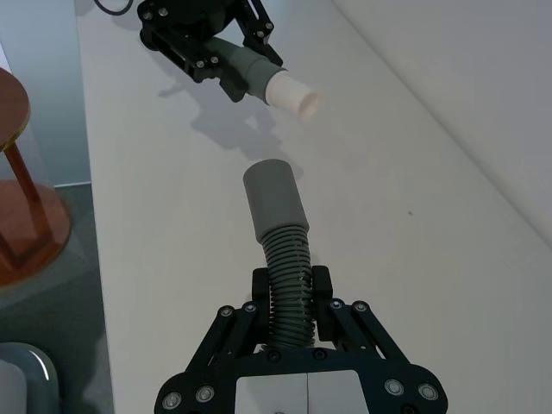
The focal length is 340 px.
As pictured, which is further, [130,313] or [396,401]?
[130,313]

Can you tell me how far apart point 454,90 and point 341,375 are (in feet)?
1.57

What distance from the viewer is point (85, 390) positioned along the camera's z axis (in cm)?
87.9

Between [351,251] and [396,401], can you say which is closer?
[396,401]

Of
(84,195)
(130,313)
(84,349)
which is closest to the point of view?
(130,313)

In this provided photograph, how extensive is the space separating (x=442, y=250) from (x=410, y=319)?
0.09 m

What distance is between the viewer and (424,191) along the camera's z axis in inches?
15.42

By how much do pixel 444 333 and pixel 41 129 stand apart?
1251 millimetres

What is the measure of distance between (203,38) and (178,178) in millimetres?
137

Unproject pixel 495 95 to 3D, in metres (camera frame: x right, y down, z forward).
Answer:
(0.273, -0.140, 0.421)

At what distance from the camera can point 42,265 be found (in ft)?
3.26

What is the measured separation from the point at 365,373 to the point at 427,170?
35.7 cm

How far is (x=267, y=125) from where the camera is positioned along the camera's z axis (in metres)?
0.40

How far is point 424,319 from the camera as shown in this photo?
0.999ft

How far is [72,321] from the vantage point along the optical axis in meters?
0.96

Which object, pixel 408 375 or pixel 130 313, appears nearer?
pixel 408 375

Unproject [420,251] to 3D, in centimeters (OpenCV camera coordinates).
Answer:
(14.6, 4.5, 34.5)

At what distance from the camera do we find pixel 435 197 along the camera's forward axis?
15.34 inches

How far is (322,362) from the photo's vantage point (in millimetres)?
106

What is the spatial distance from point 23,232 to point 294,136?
1.03m

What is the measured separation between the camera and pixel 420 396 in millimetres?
97

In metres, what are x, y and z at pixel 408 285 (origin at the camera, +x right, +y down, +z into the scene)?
(0.124, 0.075, 0.321)

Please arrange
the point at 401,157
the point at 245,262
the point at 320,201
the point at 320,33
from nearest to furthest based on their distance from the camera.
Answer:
the point at 245,262, the point at 320,201, the point at 401,157, the point at 320,33
